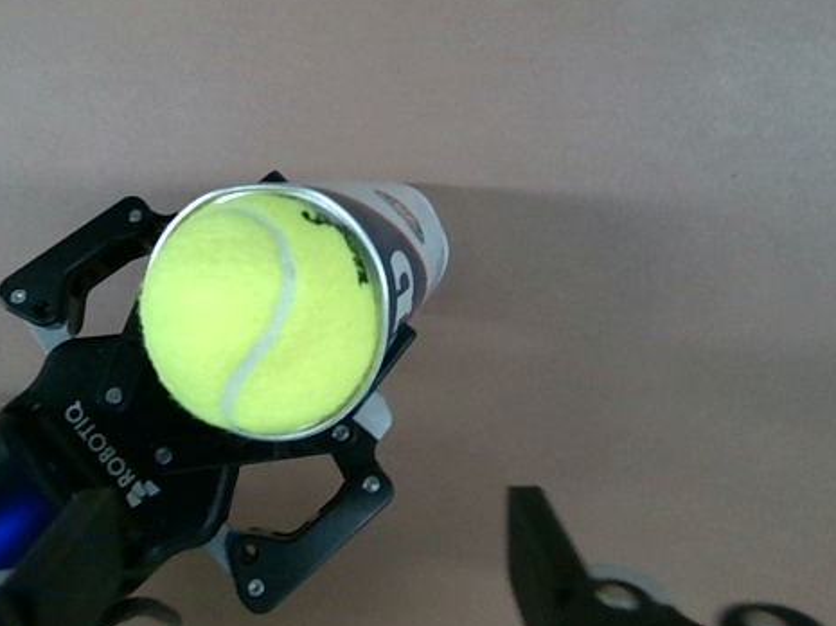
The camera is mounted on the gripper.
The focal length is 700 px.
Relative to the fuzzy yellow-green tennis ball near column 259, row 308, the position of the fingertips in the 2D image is lower.
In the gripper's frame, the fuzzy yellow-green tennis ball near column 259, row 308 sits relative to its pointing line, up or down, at 1.7 in up.
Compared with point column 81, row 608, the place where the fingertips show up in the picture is higher.
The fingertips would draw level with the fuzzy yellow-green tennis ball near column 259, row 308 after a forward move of 0.7 in.
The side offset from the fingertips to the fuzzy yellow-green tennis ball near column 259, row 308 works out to 0.6 in to the left.
